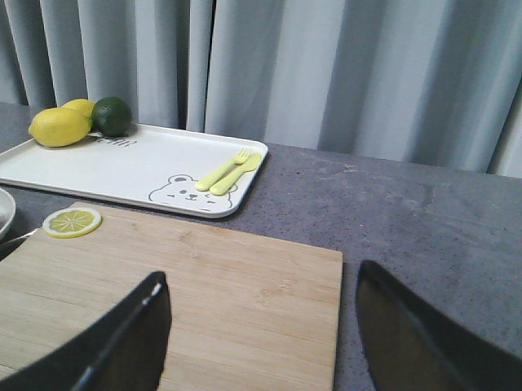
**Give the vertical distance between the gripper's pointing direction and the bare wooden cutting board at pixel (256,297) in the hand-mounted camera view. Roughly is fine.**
The vertical component of the bare wooden cutting board's offset from the gripper axis, in the wrist image, is 15 centimetres down.

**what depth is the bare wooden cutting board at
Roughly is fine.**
Relative to the camera, the bare wooden cutting board sits at a depth of 37 centimetres.

